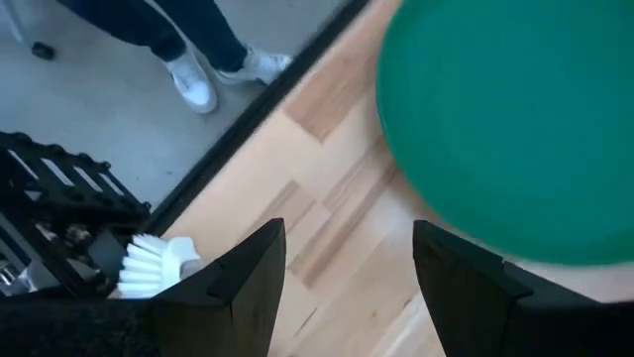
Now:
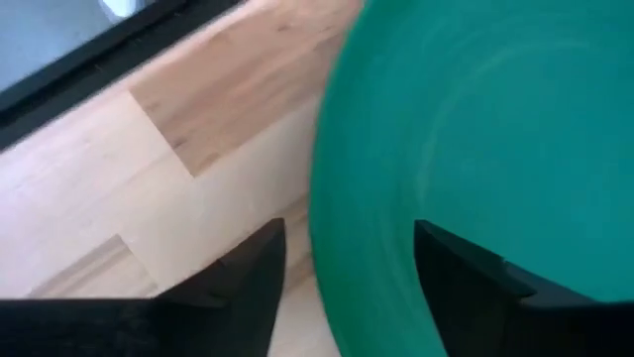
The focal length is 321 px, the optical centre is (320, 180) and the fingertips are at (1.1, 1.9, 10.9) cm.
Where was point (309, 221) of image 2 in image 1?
[389, 148]
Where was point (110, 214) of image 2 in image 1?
[287, 170]
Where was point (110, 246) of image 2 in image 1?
[289, 185]
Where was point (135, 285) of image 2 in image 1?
[305, 202]
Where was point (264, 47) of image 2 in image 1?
[339, 72]
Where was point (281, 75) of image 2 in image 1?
[350, 84]
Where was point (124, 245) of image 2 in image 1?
[296, 184]
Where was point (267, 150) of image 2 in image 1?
[353, 122]
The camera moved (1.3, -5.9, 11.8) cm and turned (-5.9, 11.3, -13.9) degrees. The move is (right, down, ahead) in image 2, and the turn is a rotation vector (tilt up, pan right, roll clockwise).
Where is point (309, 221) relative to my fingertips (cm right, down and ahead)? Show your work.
In image 1: (389, 148)
Lens distortion: small
With the camera's turn undone = (389, 148) rotated by (5.9, -11.3, 13.9) degrees = (335, 125)
Parallax in y = 125 − 221 = -96 px
Pixels from centre = 125 − 180 = -55 px
Depth = (focal length × move down − pixels from centre × move ahead) ÷ parallax = (321 × (-5.9) − (-55) × 11.8) ÷ (-96) = (-1893.9 − (-649)) ÷ (-96) = -1244.9 ÷ (-96) = 13.0 cm
Right of the camera = (x − centre x) × depth ÷ focal length = (309 − 320) × 13.0 ÷ 321 = -0.4 cm
Down from the camera = (y − centre y) × depth ÷ focal length = (221 − 180) × 13.0 ÷ 321 = 1.7 cm
Offset = (right, down, depth) − fingertips = (-0.4, 1.7, 13.0) − (1.1, 1.9, 10.9) = (-1.5, -0.2, 2.1) cm
Between the fingers? no
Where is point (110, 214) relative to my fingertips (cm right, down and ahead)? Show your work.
In image 1: (287, 170)
Lens distortion: small
With the camera's turn undone = (287, 170) rotated by (5.9, -11.3, 13.9) degrees = (228, 120)
Parallax in x = 228 − 110 = 118 px
Pixels from centre = 228 − 320 = -92 px
Depth = (focal length × move right − pixels from centre × move ahead) ÷ parallax = (321 × 1.3 − (-92) × 11.8) ÷ 118 = (417.3 − (-1085.6)) ÷ 118 = 1502.9 ÷ 118 = 12.7 cm
Right of the camera = (x − centre x) × depth ÷ focal length = (110 − 320) × 12.7 ÷ 321 = -8.3 cm
Down from the camera = (y − centre y) × depth ÷ focal length = (214 − 180) × 12.7 ÷ 321 = 1.3 cm
Offset = (right, down, depth) − fingertips = (-8.3, 1.3, 12.7) − (1.1, 1.9, 10.9) = (-9.4, -0.6, 1.8) cm
Between the fingers? no
